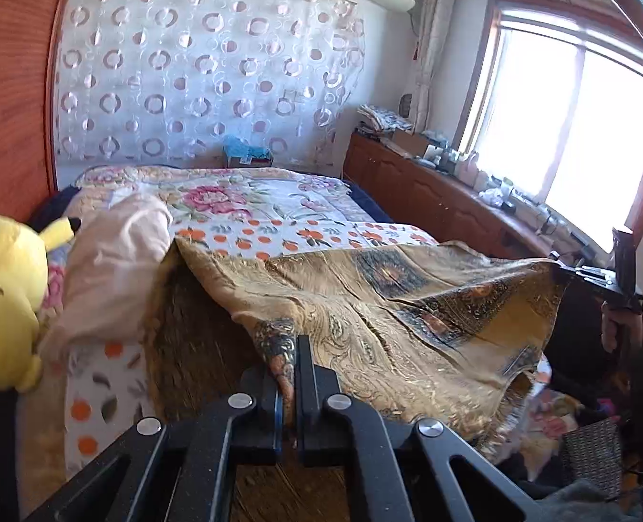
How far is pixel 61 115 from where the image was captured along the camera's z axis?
1194 mm

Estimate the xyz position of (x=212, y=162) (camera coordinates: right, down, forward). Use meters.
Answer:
(-0.780, -0.731, 1.975)

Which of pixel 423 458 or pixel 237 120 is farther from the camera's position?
pixel 237 120

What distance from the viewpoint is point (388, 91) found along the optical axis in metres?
2.243

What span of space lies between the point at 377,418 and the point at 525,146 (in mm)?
2161

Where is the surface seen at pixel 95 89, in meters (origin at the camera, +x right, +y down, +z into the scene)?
(-1.428, -1.162, 1.244)

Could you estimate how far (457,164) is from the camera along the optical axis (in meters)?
1.834

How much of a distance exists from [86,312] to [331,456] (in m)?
0.275

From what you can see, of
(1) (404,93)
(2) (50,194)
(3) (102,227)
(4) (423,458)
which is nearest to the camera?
(4) (423,458)

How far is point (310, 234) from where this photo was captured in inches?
19.87

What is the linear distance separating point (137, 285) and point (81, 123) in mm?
2006

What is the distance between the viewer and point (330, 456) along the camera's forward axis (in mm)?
62

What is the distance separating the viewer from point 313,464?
0.201ft

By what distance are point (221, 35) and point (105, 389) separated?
2116 millimetres

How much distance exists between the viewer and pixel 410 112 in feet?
6.983

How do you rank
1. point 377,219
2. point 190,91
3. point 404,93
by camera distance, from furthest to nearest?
point 404,93
point 190,91
point 377,219

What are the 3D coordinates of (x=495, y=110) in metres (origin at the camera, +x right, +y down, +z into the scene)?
(1.309, -1.105, 1.679)

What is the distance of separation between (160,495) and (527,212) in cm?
198.6

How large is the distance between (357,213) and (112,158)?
66.79 inches

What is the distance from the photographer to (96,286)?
23.8 centimetres

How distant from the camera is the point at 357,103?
7.137ft

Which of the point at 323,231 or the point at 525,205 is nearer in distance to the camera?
the point at 323,231

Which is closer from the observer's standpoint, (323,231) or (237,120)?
(323,231)
